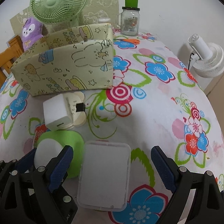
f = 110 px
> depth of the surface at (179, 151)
138 mm
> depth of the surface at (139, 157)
137 mm
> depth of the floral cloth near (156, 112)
175 mm
